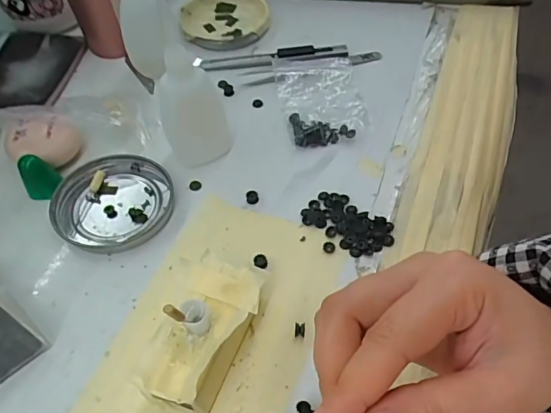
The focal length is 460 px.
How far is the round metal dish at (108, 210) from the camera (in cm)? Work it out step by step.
Endpoints: (49, 206), (174, 206)
Actual span ≈ 8.6 cm
Span in the image = 174 - 49 = 125 px
Depth = focal length * actual span / span in the image = 460 * 8.6 / 125 = 31.6 cm
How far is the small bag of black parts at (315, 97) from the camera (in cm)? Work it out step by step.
Endpoints: (312, 61), (329, 145)
Actual span ≈ 6.9 cm
Span in the image = sqrt((329 - 312)^2 + (145 - 61)^2) = 86 px
Depth = focal length * actual span / span in the image = 460 * 6.9 / 86 = 36.9 cm
